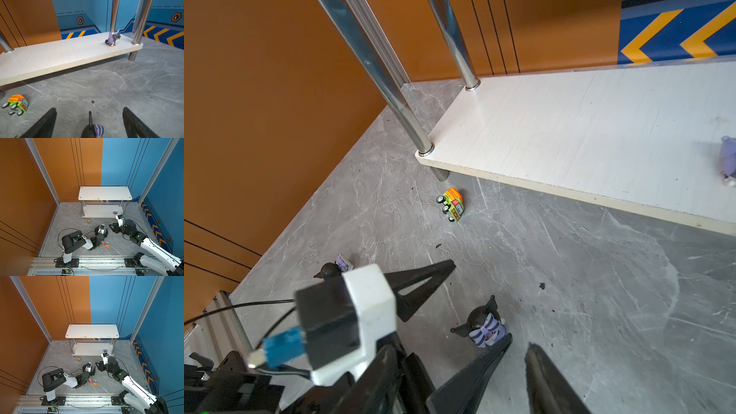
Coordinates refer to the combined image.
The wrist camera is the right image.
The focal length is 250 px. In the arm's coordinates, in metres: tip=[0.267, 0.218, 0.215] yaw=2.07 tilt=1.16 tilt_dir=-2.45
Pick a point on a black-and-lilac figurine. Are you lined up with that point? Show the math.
Black-and-lilac figurine: at (482, 329)
Going straight down, the gripper lands at: (542, 394)
Offset right in the picture ~ -0.039 m
Offset up in the picture ~ 0.048 m
Picture right, in the arm's axes = (cos(yaw), sin(yaw)) = (cos(2.07), sin(2.07)) = (-0.479, 0.878)
Picture up, in the arm's axes = (-sin(yaw), cos(yaw)) = (-0.878, -0.479)
Move = offset right * picture right + offset up * picture up = -0.039 * (-0.479, 0.878) + 0.048 * (-0.878, -0.479) = (-0.023, -0.057) m
Target = tip + move = (0.267, 0.218) + (-0.023, -0.057) = (0.244, 0.161) m
Distance to move = sqrt((-0.023)**2 + (-0.057)**2) = 0.061 m
Lined up (within 0.02 m)? 0.061 >= 0.02, so no
